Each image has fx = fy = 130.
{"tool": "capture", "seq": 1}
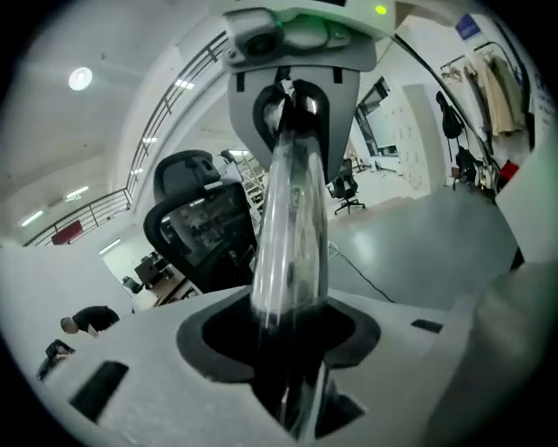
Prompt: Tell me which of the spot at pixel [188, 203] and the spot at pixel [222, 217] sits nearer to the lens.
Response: I'd say the spot at pixel [188, 203].

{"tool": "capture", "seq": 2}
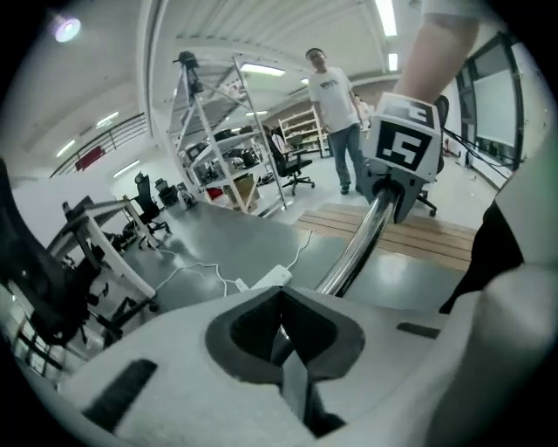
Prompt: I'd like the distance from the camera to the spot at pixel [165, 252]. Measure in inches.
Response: Roughly 45.4 inches from the viewpoint.

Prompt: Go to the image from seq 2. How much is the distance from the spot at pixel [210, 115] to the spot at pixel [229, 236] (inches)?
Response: It's about 57.7 inches.

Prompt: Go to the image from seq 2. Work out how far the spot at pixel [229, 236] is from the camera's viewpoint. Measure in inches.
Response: I'd say 39.6 inches.

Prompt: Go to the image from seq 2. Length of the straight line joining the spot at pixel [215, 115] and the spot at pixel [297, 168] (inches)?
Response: The distance is about 53.7 inches.

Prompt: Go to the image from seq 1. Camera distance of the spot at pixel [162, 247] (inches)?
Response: Somewhere near 11.7 inches.

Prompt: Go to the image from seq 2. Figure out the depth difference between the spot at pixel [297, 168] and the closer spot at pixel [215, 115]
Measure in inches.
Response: About 26.2 inches.

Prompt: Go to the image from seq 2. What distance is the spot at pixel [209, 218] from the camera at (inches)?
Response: Depth: 61.6 inches.

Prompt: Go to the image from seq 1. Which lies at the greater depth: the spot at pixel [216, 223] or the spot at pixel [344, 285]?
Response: I'd go with the spot at pixel [344, 285].

